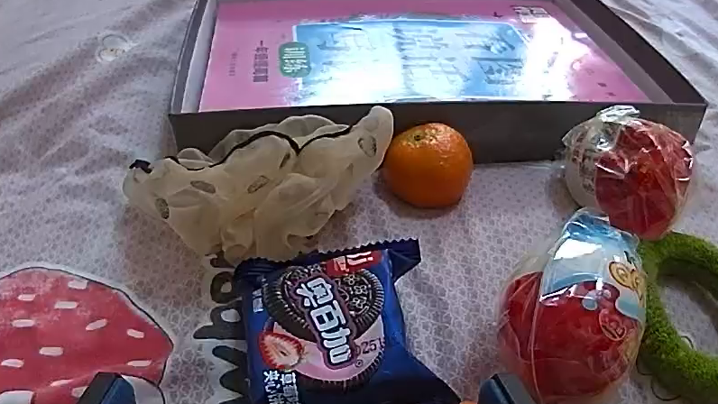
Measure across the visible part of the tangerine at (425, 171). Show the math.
True size ≈ 3.9 cm
Endpoints: (412, 205), (444, 124)
Size in the image = sqrt((444 - 412)^2 + (205 - 124)^2) = 87 px
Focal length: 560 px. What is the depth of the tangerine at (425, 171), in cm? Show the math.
Depth = focal length * true size / size in the image = 560 * 3.9 / 87 = 25.1 cm
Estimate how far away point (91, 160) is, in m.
0.28
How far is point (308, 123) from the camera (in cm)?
23.9
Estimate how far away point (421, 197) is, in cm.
24.1
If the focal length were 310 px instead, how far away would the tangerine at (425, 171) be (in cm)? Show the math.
Depth = focal length * true size / size in the image = 310 * 3.9 / 87 = 13.9 cm
